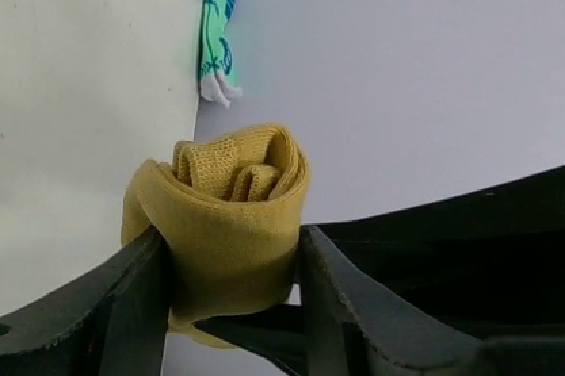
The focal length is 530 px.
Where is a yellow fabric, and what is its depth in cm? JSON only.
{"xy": [226, 202], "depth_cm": 12.0}
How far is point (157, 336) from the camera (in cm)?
11.9
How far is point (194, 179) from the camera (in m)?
0.127
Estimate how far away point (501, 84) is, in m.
0.685
